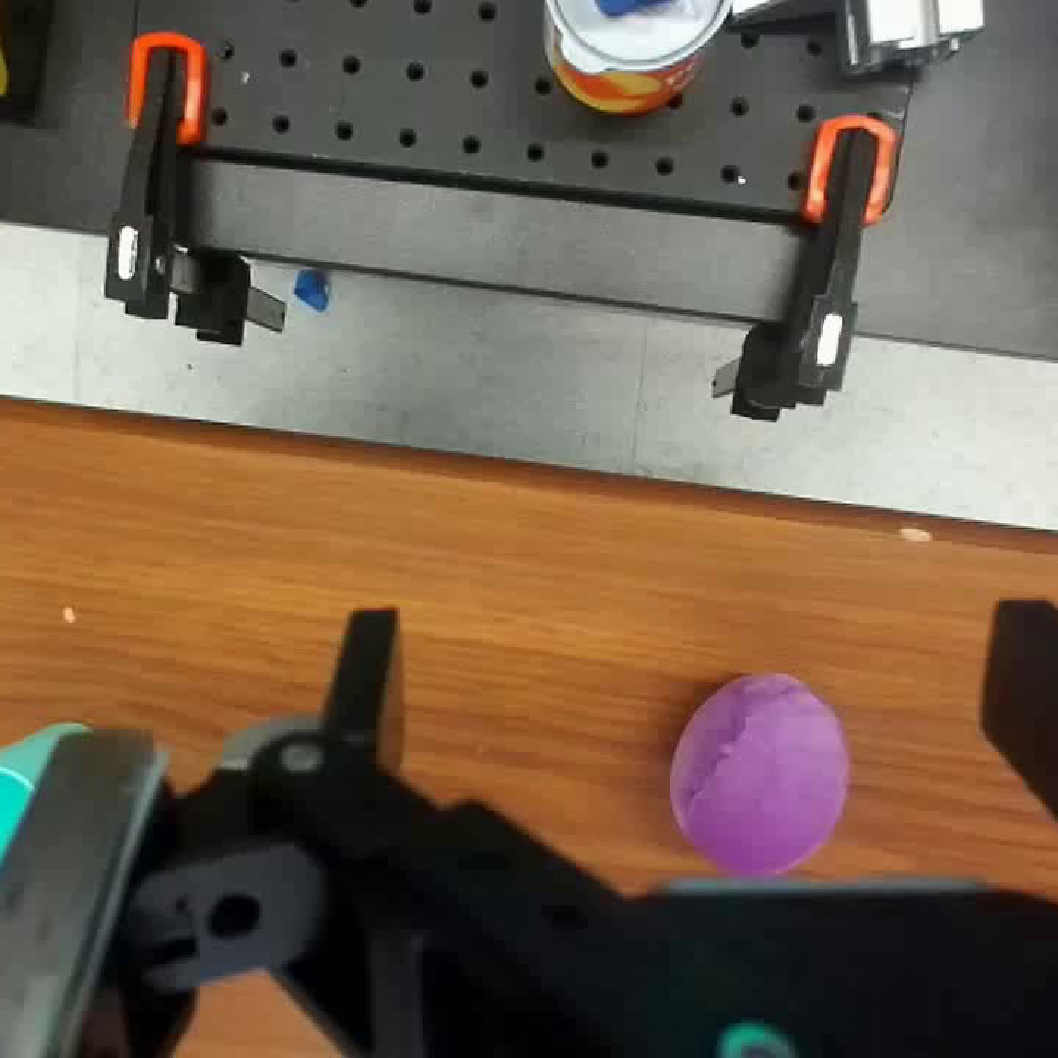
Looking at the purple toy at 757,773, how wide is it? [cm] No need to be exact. approx. 6 cm
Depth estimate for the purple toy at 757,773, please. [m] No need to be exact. approx. 0.35 m
